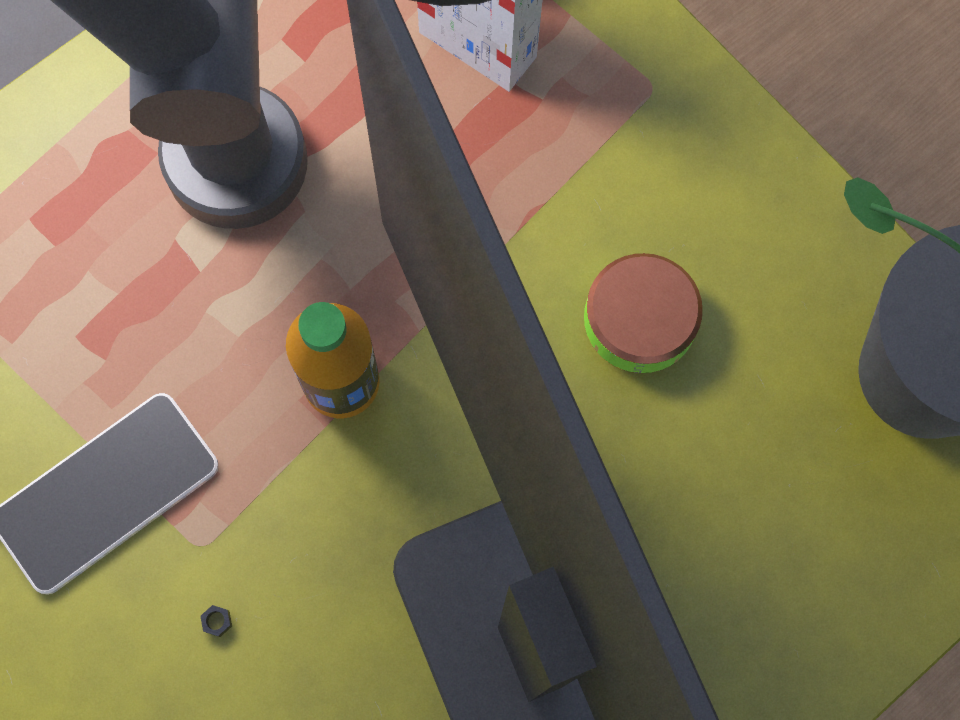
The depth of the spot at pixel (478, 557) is 0.99 m.
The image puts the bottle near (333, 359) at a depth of 0.91 m.
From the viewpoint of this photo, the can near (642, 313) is 1.01 m away.
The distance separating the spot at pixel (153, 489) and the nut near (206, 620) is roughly 0.10 m.
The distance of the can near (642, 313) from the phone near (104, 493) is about 0.41 m.
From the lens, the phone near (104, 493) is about 1.00 m away.
